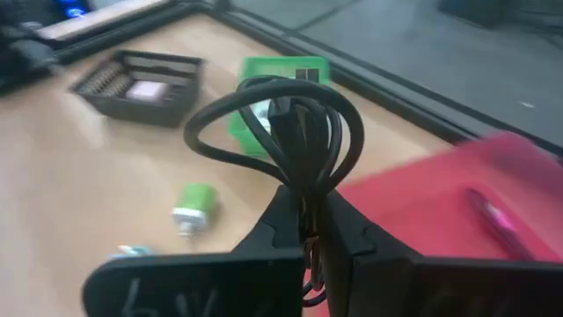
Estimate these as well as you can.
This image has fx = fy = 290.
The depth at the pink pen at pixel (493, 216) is 29 centimetres.
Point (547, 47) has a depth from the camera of 215 centimetres.
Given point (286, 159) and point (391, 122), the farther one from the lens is point (391, 122).
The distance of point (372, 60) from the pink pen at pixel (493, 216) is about 203 centimetres.
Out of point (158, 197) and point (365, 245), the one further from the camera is point (158, 197).
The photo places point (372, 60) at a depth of 211 centimetres.
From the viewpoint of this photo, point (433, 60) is 209 centimetres away.
